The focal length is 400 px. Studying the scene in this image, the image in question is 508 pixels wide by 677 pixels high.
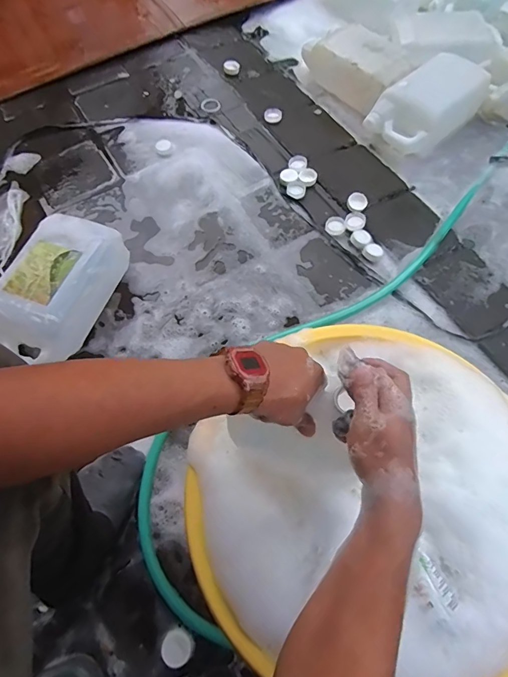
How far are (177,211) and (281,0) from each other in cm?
103.2

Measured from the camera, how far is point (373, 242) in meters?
0.92

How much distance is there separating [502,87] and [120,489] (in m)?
1.37

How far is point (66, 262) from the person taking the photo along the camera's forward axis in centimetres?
78.8

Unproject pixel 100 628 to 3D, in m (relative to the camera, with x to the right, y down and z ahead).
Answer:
(-0.241, 0.455, 0.626)

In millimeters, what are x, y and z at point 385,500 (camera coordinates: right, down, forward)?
(116, 144, 355)

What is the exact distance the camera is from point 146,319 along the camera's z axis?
858 mm

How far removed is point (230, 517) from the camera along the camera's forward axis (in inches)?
20.70

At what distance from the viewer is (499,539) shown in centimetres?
48.9

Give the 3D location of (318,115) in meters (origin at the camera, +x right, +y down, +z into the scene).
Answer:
(0.183, -0.636, 1.138)

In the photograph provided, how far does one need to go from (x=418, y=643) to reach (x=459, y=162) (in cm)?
108.4

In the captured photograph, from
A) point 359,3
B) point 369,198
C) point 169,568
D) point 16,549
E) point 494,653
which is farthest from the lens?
point 359,3

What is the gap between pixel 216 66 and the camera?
125.5cm

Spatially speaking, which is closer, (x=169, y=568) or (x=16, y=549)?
(x=16, y=549)

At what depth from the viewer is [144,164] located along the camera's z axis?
3.522 ft

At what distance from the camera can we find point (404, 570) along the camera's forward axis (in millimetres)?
334

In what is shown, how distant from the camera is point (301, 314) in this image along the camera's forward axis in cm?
84.7

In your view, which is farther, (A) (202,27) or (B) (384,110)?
(A) (202,27)

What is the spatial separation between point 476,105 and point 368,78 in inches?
11.82

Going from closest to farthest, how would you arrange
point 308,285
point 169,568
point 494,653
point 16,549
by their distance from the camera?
point 16,549
point 494,653
point 169,568
point 308,285

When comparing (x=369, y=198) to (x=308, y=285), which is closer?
(x=308, y=285)

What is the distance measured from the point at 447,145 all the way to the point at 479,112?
14.8 centimetres

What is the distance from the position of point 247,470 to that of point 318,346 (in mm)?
225
